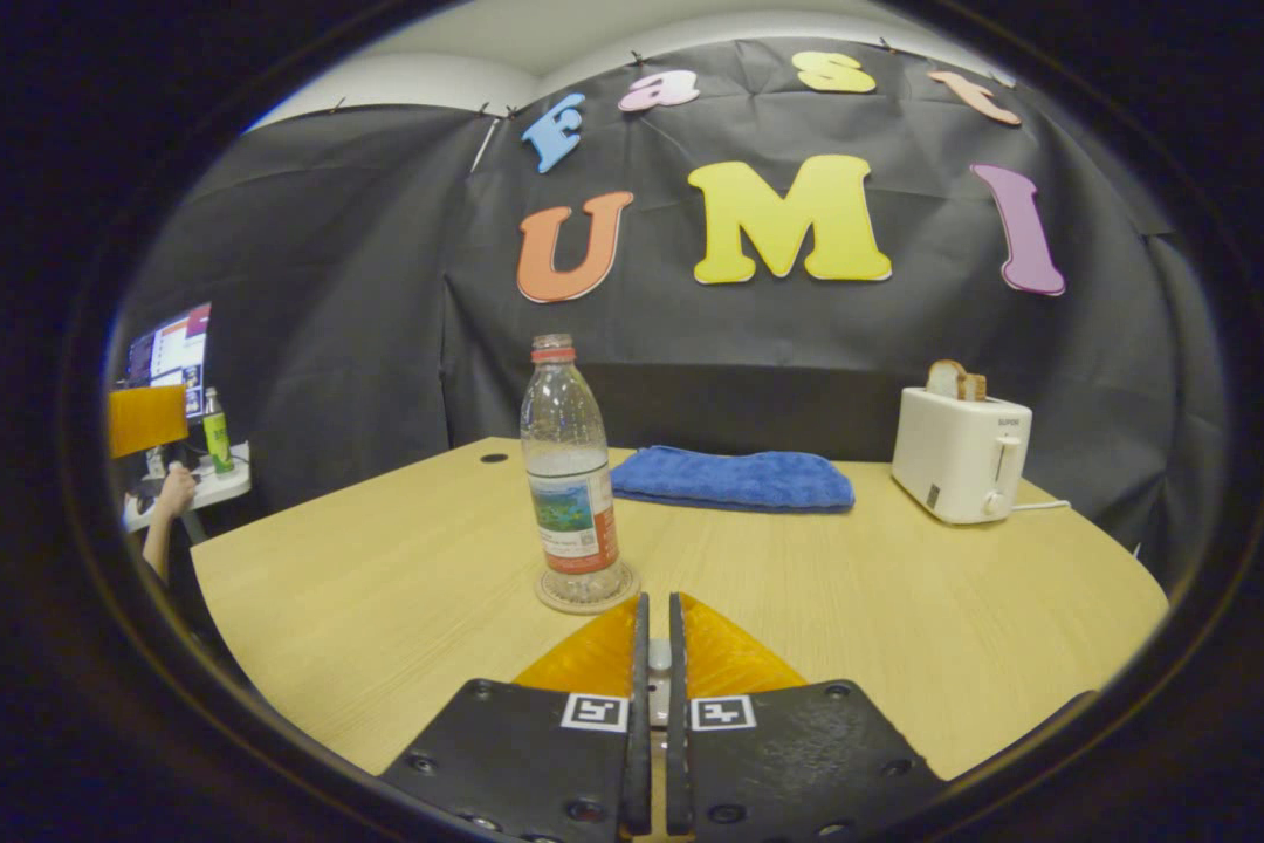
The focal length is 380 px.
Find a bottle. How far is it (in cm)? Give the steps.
Position in the image: (564, 446)
Opposite edges: (528, 476), (608, 462)
Size in pixels = √((608 − 528)² + (476 − 462)²) = 81 px
Actual size ≈ 5.5 cm
Distance = focal length × actual size / size in pixels = 380 × 5.5 / 81 = 25.8 cm
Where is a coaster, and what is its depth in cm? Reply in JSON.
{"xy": [549, 598], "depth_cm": 27.1}
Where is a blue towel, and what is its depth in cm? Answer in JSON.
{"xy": [778, 481], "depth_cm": 51.1}
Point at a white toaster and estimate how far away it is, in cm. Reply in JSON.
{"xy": [960, 437], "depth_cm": 34.4}
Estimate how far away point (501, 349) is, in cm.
85.1
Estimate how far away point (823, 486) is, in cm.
47.0
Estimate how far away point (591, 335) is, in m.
0.774
